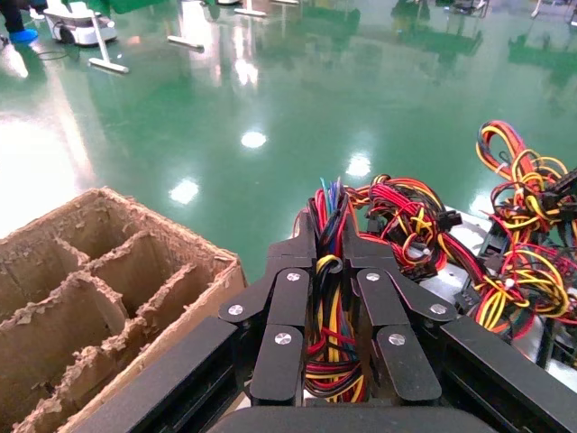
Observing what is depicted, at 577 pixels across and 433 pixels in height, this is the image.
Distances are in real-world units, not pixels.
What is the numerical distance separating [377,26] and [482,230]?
509.5 centimetres

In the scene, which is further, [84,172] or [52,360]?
[84,172]

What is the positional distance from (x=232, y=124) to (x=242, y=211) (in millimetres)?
1007

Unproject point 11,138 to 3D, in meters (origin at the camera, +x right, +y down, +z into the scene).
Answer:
(-1.877, -0.529, 2.707)

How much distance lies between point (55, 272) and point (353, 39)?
14.755ft

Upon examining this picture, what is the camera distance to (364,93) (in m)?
3.265

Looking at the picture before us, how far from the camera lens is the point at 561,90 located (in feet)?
11.108

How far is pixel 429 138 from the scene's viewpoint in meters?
2.688

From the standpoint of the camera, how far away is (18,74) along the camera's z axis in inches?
143.44

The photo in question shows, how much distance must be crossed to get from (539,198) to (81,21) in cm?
480.0

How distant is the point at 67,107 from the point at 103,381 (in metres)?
3.229

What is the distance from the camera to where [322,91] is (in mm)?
3283

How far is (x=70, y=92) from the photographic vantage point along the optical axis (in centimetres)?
330.3

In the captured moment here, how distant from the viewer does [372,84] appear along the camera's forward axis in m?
3.424

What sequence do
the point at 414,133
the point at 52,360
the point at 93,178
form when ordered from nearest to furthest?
the point at 52,360, the point at 93,178, the point at 414,133

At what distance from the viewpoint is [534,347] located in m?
0.307

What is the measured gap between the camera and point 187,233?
485 mm

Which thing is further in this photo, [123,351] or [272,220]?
[272,220]

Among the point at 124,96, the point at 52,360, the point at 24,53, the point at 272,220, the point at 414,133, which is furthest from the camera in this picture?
the point at 24,53

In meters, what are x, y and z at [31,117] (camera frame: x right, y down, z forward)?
(-1.899, -0.729, 2.948)

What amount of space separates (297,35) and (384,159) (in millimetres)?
2691

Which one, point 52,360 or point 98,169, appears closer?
point 52,360

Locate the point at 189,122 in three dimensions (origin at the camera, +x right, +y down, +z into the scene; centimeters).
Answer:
(-71.1, -68.1, 287.0)
